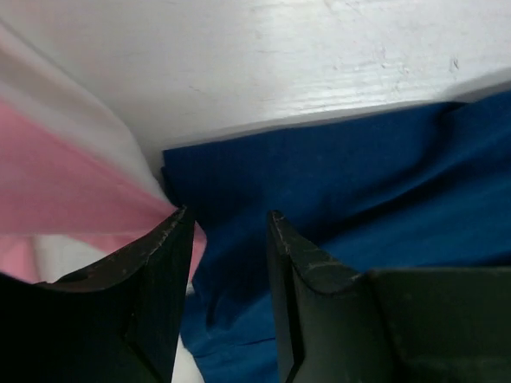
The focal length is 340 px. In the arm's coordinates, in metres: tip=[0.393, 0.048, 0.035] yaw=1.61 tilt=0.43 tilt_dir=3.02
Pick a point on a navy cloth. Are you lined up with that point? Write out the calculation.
Navy cloth: pixel (416, 187)
Where the gripper would land: (227, 194)
Error right in the image: about 0.095 m
Error up in the image: about 0.001 m
Image right, in the arm's axes = (cos(yaw), sin(yaw)) = (cos(1.61), sin(1.61)) = (-0.039, 0.999)
Image up, in the arm's axes = (-sin(yaw), cos(yaw)) = (-0.999, -0.039)
Move = error right * image right + error up * image up = 0.095 * (-0.039, 0.999) + 0.001 * (-0.999, -0.039) = (-0.005, 0.095) m
Target = tip + move = (0.393, 0.048) + (-0.005, 0.095) = (0.388, 0.143) m
Distance to move = sqrt((-0.005)^2 + 0.095^2) = 0.095 m
Lined up (within 0.02 m)? 0.095 >= 0.02, so no
